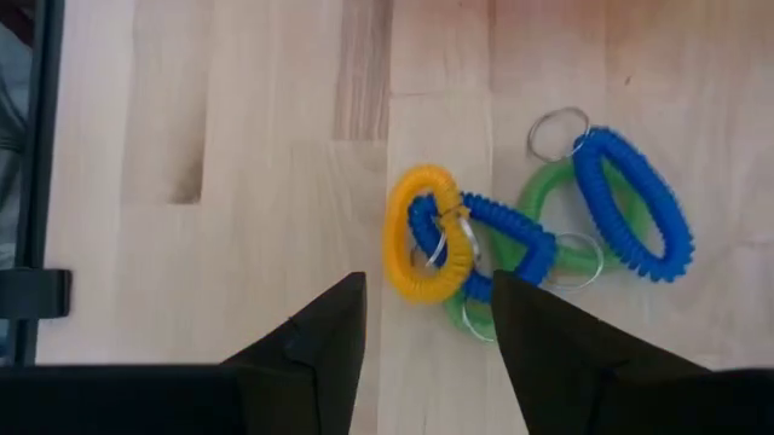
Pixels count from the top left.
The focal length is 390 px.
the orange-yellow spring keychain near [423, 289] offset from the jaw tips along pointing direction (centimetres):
4.0
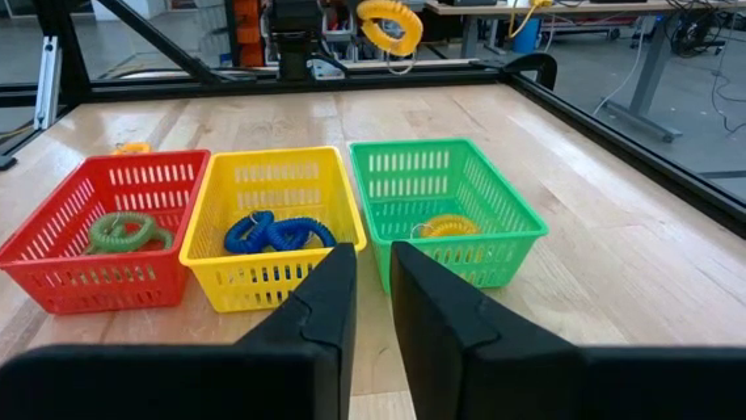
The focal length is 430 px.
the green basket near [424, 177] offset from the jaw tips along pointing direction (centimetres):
27.3
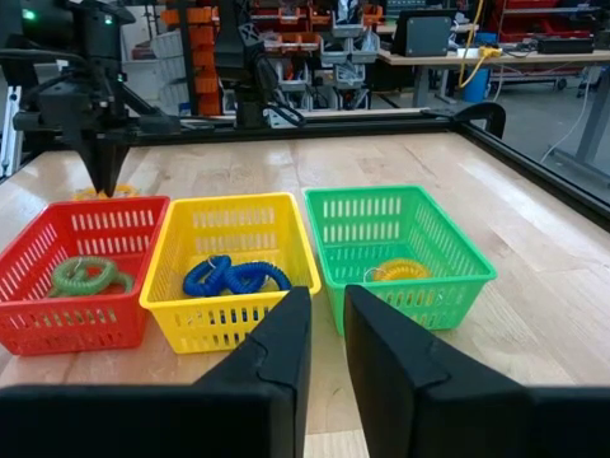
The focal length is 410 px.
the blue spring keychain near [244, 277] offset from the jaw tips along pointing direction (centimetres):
19.4
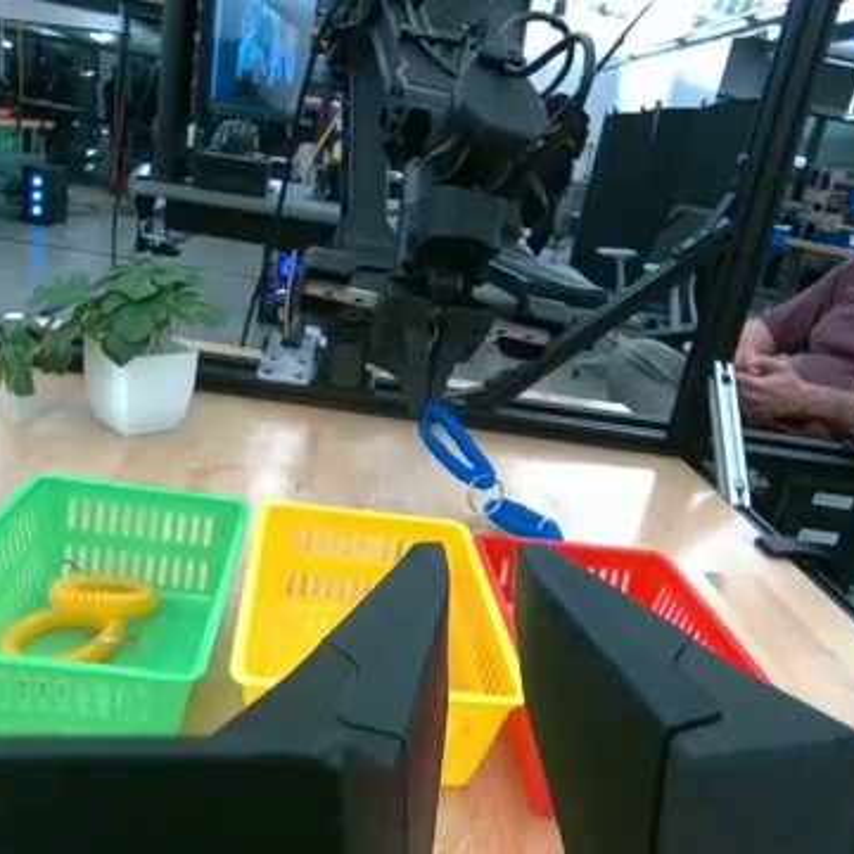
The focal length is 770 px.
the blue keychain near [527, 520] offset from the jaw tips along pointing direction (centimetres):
39.6
